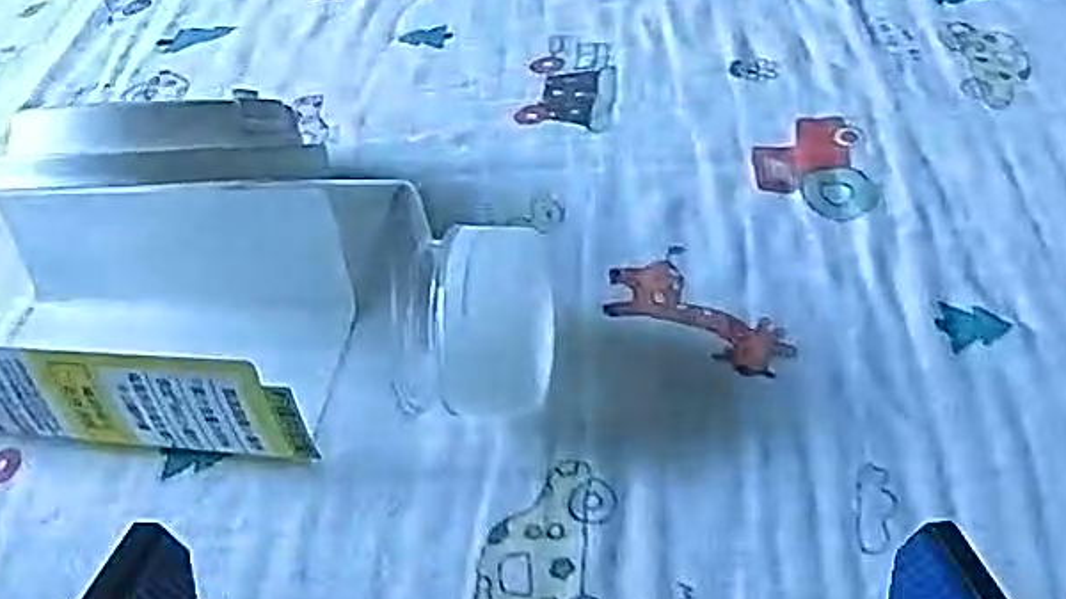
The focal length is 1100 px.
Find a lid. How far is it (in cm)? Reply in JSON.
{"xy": [491, 281], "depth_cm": 21.6}
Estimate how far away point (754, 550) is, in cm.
20.4
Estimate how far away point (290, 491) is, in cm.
23.0
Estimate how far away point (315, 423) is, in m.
0.244
